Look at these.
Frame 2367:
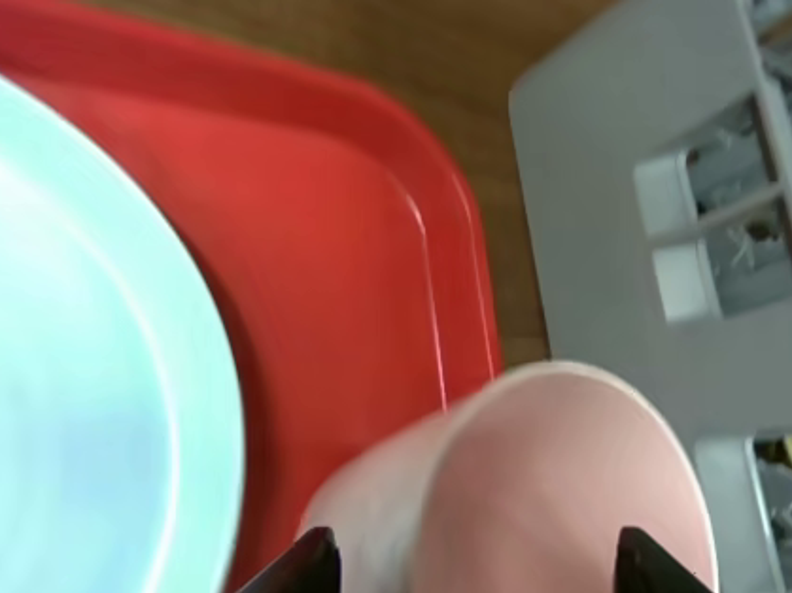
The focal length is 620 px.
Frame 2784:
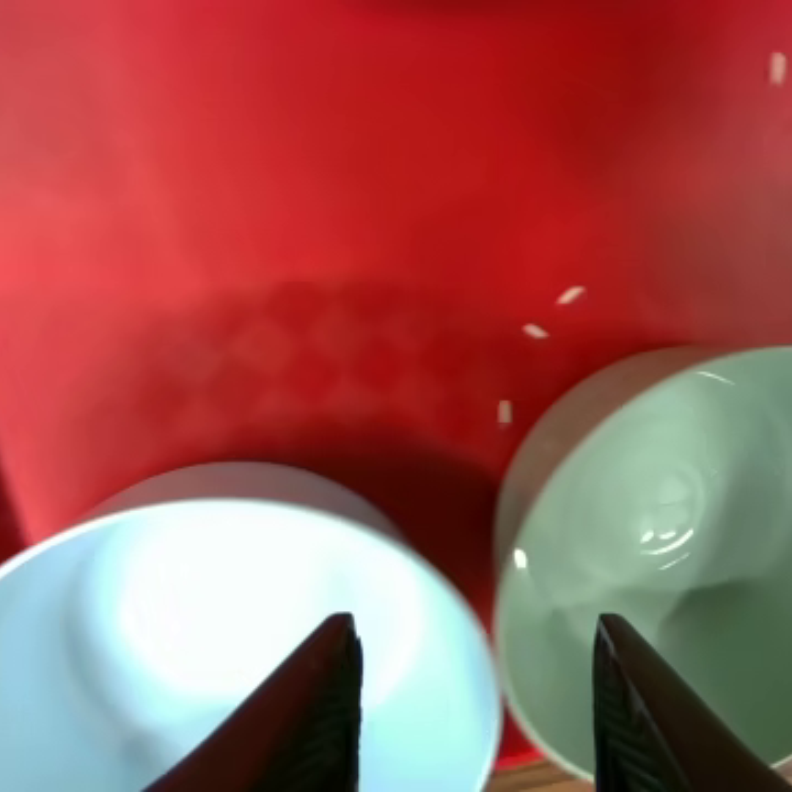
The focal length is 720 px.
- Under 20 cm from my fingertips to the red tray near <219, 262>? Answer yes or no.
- yes
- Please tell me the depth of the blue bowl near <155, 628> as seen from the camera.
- approximately 18.4 cm
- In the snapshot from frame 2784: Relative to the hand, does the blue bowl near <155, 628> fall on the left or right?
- left
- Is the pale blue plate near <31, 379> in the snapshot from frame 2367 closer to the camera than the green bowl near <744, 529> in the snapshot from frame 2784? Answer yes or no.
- yes
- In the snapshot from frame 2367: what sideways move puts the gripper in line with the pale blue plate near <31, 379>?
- 10.2 cm to the left
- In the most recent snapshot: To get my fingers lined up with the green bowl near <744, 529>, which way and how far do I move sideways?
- 7.9 cm to the right
